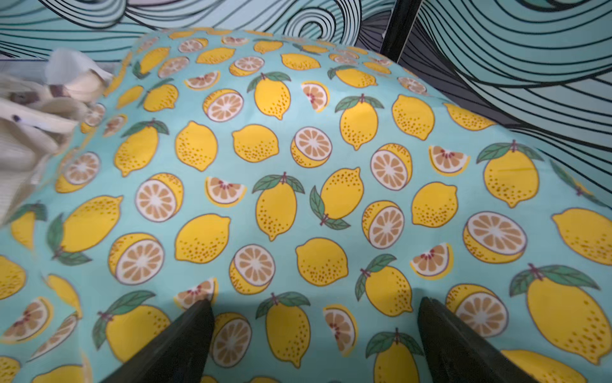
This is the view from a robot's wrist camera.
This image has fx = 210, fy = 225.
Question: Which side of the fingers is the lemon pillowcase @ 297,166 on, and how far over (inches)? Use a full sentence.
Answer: Measured sideways from the fingers, the position of the lemon pillowcase @ 297,166 is 0.2 inches to the left.

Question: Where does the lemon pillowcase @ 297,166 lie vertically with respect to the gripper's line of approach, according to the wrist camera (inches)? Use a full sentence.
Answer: Looking through the wrist camera, the vertical separation between the gripper's forward line and the lemon pillowcase @ 297,166 is 1.9 inches up.

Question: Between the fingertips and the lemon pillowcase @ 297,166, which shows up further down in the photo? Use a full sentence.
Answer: In the photo, the fingertips appear further down.

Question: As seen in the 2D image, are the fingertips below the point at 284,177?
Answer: Yes.

